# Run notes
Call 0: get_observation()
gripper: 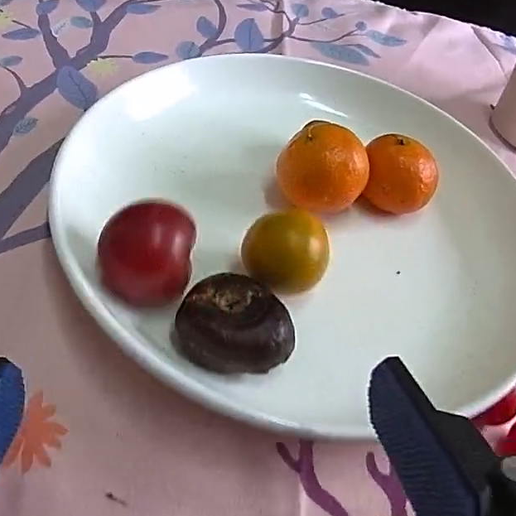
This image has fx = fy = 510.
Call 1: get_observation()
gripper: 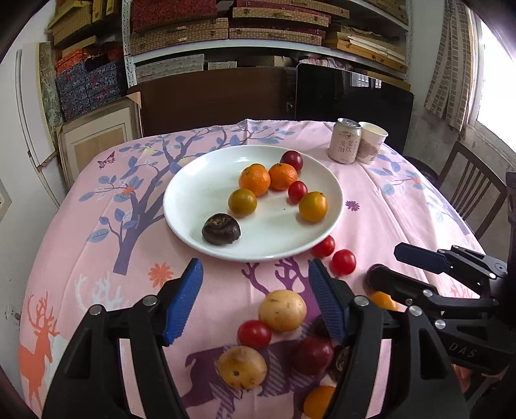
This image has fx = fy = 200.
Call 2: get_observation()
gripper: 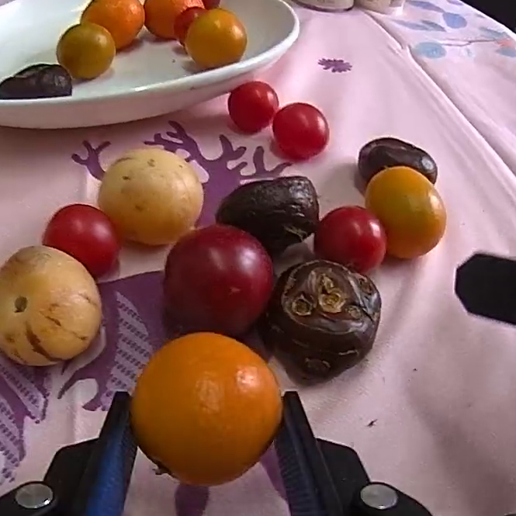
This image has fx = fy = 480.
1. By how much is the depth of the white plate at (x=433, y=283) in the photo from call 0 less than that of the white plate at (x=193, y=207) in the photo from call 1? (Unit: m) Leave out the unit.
0.043
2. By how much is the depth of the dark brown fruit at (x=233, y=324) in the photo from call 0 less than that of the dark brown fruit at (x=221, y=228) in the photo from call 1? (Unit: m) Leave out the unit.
0.037
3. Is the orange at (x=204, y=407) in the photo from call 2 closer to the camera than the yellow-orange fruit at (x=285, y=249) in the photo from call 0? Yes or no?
Yes
